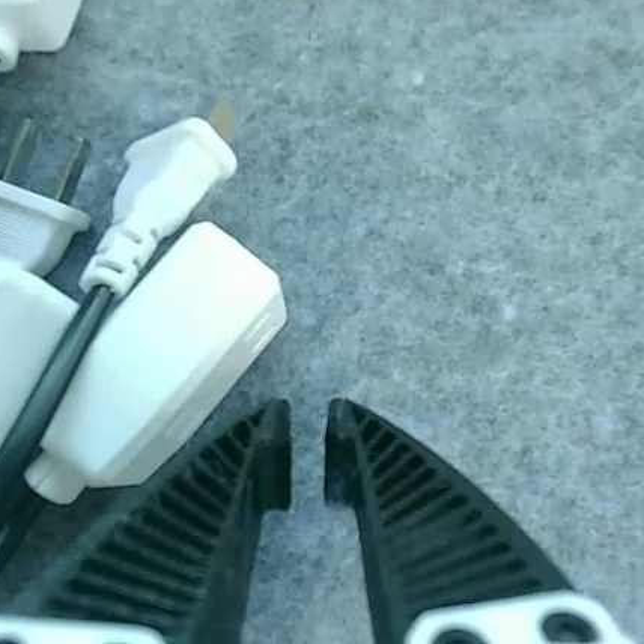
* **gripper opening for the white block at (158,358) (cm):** 2.4
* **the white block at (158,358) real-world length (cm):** 4.7
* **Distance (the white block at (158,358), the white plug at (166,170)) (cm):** 3.9
